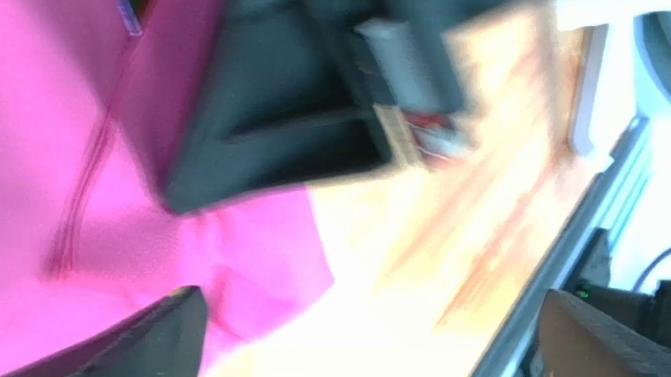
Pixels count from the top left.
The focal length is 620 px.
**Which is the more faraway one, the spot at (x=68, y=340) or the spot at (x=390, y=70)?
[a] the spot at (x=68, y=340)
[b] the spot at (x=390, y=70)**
a

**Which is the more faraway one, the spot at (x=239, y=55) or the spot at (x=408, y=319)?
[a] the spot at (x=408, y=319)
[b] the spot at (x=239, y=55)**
a

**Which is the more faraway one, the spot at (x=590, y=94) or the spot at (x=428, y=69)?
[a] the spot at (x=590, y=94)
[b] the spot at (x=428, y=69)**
a

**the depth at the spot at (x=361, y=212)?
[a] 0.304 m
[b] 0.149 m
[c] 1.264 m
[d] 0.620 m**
a

